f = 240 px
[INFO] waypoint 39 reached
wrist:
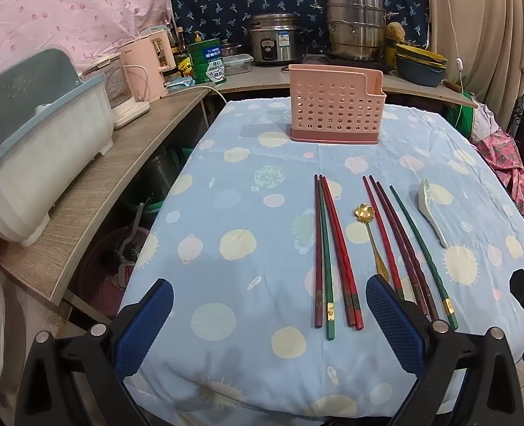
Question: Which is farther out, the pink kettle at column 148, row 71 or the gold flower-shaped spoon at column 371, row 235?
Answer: pink kettle

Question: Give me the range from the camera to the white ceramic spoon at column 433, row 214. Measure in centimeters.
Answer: 28.7

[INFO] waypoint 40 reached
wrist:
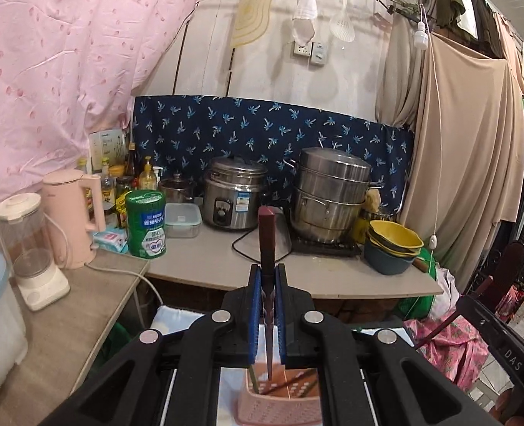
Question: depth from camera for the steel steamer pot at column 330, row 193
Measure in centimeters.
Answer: 77.1

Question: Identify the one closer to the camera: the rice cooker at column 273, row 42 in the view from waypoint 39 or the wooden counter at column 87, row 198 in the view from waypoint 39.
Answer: wooden counter

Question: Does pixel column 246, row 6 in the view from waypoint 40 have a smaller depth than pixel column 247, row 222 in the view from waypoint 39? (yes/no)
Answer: No.

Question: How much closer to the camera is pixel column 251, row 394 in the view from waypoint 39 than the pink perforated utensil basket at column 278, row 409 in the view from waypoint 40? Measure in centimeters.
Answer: 8.1

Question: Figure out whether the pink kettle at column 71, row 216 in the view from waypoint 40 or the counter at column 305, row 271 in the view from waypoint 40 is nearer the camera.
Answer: pink kettle

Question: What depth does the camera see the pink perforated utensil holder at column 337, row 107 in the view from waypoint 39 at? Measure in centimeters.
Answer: 38.6

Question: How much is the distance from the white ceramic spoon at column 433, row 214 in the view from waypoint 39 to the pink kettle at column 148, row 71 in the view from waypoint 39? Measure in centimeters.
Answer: 85.5

